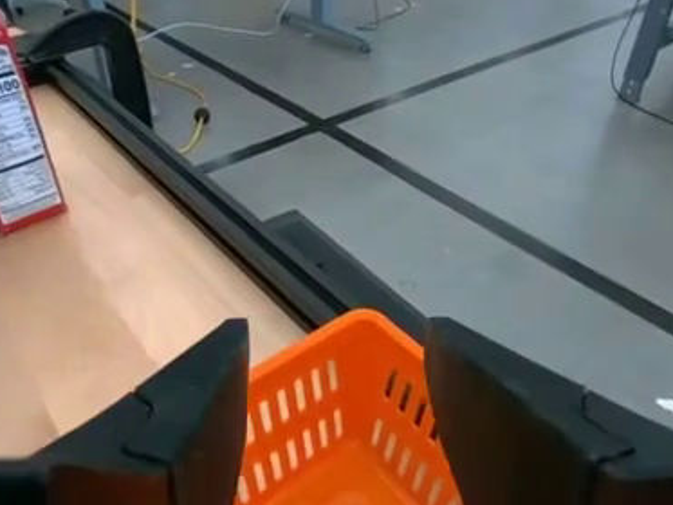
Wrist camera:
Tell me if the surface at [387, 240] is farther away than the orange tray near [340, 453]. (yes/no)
yes
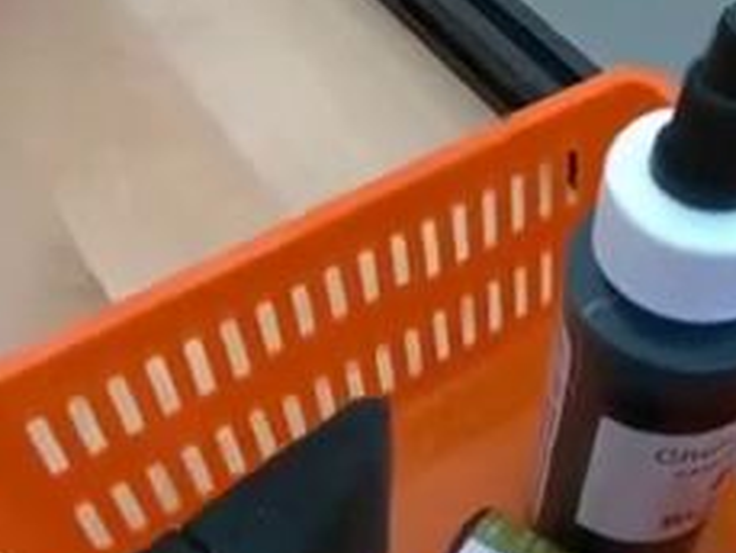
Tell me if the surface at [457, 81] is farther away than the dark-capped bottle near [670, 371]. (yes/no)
yes
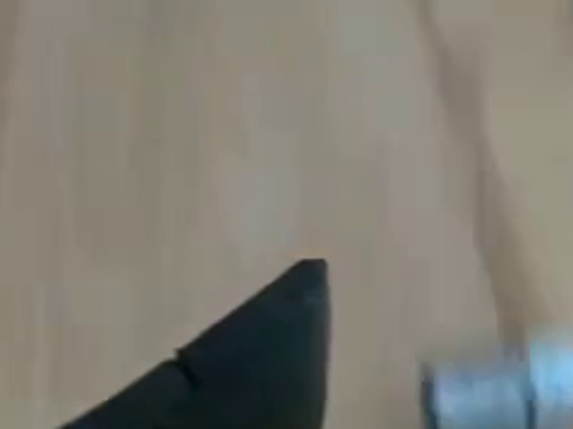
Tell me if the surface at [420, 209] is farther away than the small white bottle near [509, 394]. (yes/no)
yes
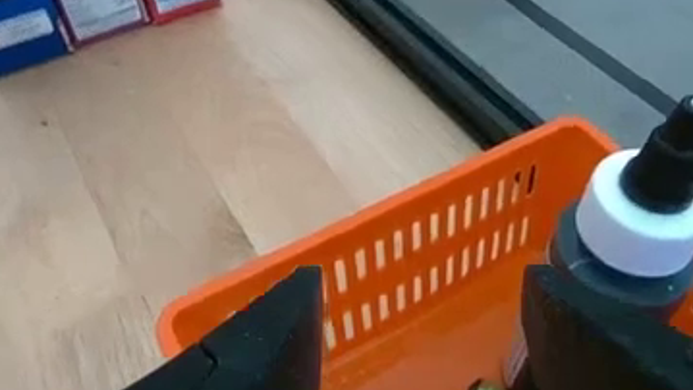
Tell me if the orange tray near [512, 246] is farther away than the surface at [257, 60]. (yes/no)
no
